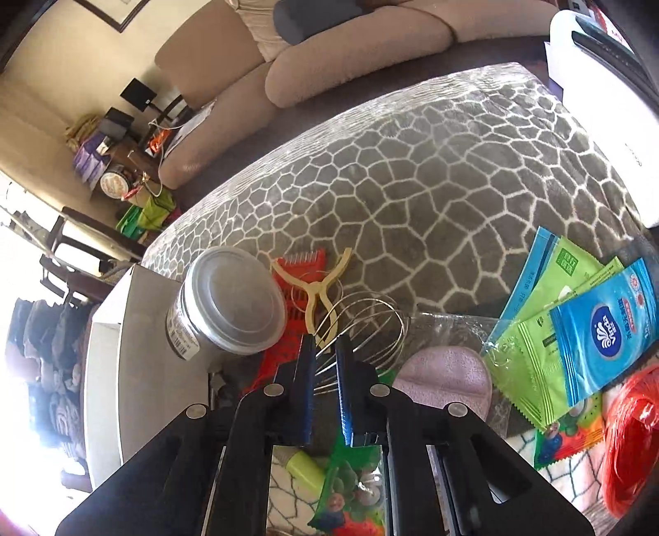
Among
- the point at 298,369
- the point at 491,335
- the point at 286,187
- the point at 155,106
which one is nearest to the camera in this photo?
the point at 298,369

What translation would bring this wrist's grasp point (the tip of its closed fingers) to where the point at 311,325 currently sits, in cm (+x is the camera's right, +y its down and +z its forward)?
(-1.1, 0.3, 6.0)

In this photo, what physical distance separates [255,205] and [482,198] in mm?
267

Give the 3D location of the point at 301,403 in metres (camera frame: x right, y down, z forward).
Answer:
(-0.007, 0.043, 0.076)

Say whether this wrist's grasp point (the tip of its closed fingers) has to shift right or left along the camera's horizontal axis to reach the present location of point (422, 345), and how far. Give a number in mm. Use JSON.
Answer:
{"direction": "right", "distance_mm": 65}

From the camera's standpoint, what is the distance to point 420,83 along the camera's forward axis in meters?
0.26

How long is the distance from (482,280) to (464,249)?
0.092ft

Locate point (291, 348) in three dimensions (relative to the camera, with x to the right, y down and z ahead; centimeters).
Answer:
(-2.7, 6.2, 20.1)

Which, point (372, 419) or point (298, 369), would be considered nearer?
point (372, 419)

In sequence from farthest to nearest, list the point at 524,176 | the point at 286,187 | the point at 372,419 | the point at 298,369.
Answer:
the point at 286,187
the point at 524,176
the point at 298,369
the point at 372,419

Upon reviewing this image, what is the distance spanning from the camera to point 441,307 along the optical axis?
0.525ft

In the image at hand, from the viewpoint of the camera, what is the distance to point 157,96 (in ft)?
3.39

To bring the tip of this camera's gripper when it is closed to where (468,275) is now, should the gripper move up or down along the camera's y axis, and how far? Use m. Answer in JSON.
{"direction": "up", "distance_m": 0.035}

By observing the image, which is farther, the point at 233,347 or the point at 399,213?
the point at 399,213

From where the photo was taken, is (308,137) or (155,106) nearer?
(308,137)

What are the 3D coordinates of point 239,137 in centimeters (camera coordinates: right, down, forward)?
(-29.1, -46.3, 74.5)

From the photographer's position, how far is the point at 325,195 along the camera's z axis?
260 mm

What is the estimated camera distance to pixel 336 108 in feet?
2.22

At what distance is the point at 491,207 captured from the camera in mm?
163

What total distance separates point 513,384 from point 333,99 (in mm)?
814

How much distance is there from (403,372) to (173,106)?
4.945 feet

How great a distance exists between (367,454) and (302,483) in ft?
0.25

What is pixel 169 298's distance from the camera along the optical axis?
0.692 ft

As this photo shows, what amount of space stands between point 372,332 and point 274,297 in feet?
0.27

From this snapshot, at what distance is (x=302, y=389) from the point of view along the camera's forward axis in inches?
3.24

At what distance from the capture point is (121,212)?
4.354 ft

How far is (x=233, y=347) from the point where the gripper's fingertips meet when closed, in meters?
0.07
